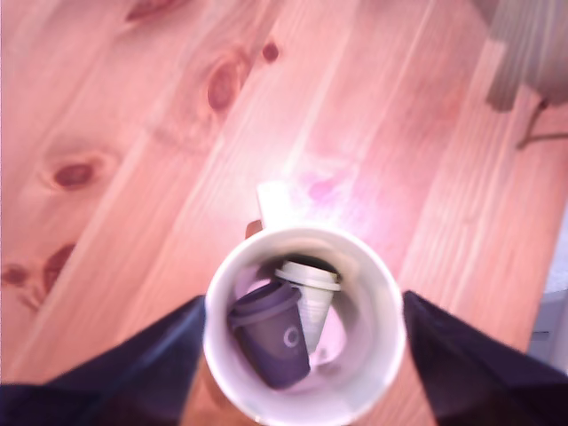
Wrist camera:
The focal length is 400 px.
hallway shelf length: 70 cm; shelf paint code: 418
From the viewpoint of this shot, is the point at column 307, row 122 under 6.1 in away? Nope
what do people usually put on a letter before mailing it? a postage stamp
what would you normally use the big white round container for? it's normally used for holding things or drinks.
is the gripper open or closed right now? it looks open, with its two dark fingers apart on either side of the white container.
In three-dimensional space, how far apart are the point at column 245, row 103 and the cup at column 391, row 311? 6.6 in
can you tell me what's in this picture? a white round container with a dark little cup and a pale little cup inside sits on a knotty wooden surface, with dark gripper fingers on both sides.
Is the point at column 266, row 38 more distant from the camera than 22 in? Nope
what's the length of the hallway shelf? 70 cm
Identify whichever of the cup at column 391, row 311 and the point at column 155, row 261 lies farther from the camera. The point at column 155, row 261
